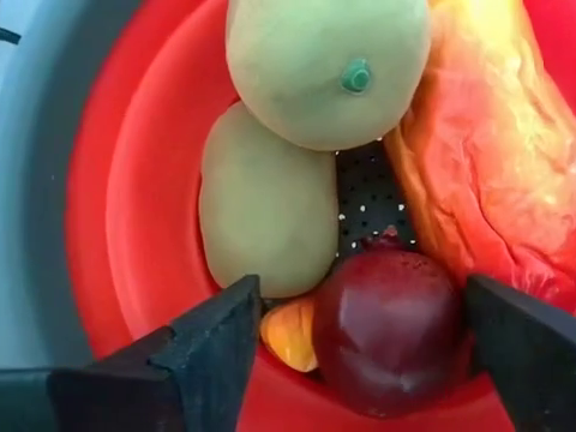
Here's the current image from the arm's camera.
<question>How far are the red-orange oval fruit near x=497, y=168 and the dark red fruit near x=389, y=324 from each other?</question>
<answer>About 5.0 cm.</answer>
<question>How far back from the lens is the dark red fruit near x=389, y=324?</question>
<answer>About 9.8 cm.</answer>
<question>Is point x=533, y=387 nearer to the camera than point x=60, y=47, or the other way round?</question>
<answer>Point x=533, y=387.</answer>
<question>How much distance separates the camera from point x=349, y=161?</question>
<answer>About 13.8 cm.</answer>
